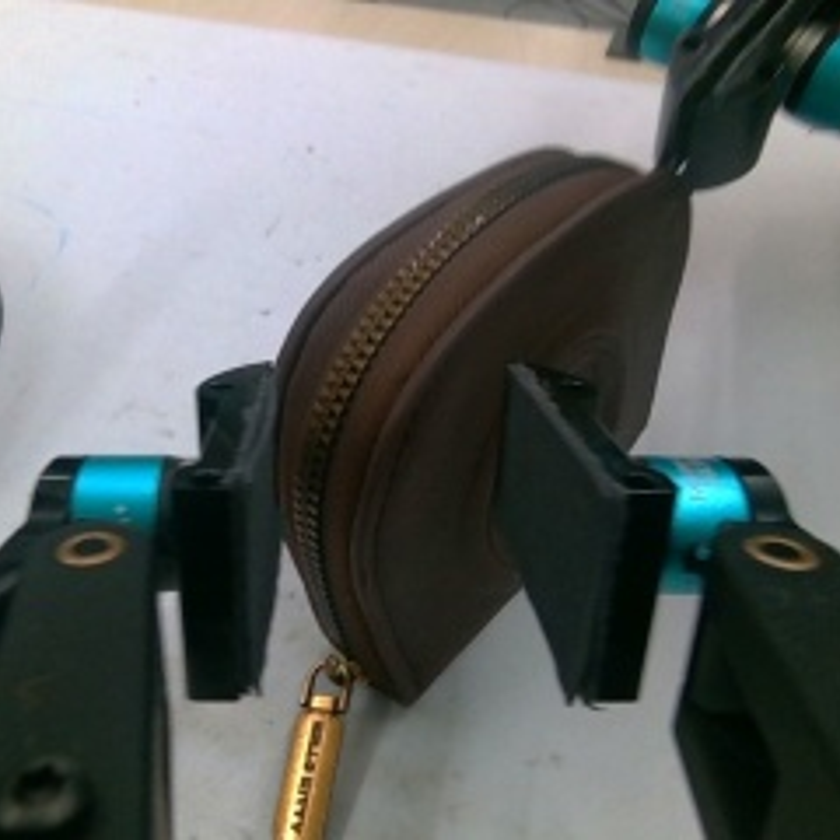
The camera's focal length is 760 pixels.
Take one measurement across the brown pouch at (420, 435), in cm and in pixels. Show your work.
True size ≈ 8.5 cm
Opposite edges: (305, 583), (628, 169)
Size in the image = sqrt((628 - 305)^2 + (583 - 169)^2) = 525 px
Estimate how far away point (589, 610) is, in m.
0.081
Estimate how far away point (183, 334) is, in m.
0.233
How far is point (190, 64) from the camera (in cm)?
37.2
